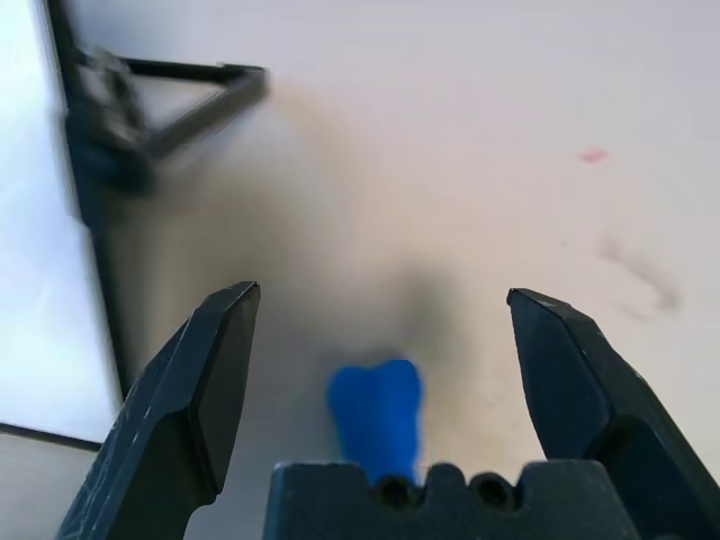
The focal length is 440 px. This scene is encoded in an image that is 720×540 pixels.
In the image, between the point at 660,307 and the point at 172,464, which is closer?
the point at 172,464

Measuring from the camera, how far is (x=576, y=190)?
190mm

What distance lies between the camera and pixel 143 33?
0.14 m

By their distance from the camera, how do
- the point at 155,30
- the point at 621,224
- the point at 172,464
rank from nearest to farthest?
the point at 172,464 < the point at 155,30 < the point at 621,224

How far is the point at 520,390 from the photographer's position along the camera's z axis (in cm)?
17.3

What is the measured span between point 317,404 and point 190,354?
0.11 meters

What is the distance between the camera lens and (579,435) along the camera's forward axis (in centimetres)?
8.6

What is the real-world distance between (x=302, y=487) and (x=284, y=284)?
130 mm

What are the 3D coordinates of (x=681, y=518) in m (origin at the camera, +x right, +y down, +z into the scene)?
(0.050, 0.038, 0.067)

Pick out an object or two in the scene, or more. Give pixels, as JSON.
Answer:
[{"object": "eraser", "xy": [377, 411]}]

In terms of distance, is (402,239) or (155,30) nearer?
(155,30)

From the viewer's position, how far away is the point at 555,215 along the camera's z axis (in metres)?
0.19

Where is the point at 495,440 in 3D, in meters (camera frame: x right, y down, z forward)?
(0.054, 0.066, 0.169)

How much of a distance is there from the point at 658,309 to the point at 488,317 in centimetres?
6.6

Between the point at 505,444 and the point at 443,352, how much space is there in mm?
41

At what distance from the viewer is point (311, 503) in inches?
2.48

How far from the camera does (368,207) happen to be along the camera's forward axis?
19.5 cm

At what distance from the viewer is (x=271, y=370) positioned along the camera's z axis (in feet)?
0.62
